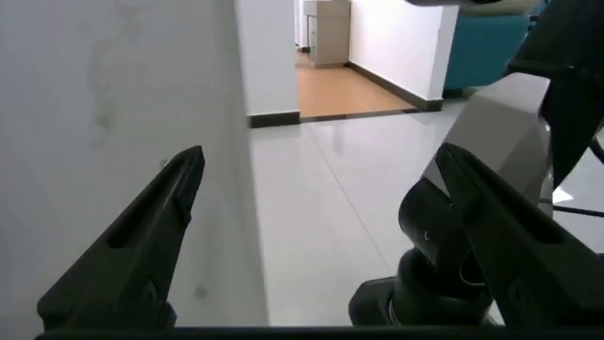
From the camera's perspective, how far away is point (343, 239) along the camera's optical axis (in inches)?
42.17

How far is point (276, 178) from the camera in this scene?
1.399m

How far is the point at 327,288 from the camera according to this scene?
0.886m

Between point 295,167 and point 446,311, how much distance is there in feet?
4.057

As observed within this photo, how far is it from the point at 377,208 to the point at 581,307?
117.9cm

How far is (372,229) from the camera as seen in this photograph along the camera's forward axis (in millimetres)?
1113

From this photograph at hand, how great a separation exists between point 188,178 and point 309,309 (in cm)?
81.8

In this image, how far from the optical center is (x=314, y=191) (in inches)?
52.22

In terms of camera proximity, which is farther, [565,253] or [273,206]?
[273,206]

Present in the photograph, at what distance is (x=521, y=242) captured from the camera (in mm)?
83

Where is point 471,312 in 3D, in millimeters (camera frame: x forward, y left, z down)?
(255, -142, 116)

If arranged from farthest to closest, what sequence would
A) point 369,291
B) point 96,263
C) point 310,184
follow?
point 310,184, point 369,291, point 96,263

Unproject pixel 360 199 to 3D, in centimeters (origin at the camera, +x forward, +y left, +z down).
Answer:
(125.4, -23.8, 10.8)

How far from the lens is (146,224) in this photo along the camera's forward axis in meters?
0.089

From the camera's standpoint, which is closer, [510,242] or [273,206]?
[510,242]

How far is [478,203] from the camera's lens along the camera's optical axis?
10.5 centimetres

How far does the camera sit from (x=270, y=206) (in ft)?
4.016

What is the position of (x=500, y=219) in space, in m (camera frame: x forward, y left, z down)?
(0.092, -0.060, 0.014)

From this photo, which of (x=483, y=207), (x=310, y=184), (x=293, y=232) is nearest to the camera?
(x=483, y=207)

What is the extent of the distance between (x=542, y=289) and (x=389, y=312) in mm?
253

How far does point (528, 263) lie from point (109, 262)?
10.6cm

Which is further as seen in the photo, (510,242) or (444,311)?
(444,311)
